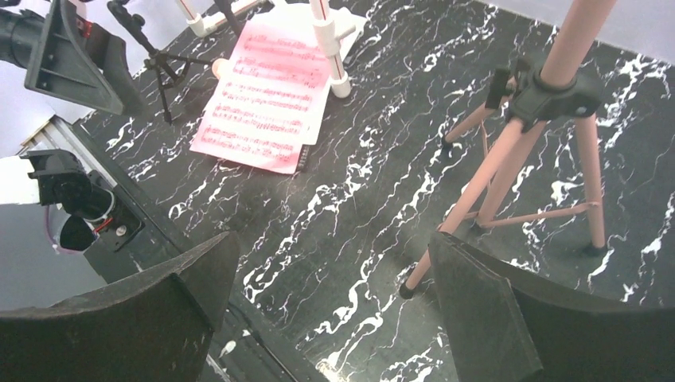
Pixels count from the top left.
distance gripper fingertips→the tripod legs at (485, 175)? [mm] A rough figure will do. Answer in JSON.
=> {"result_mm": 188}
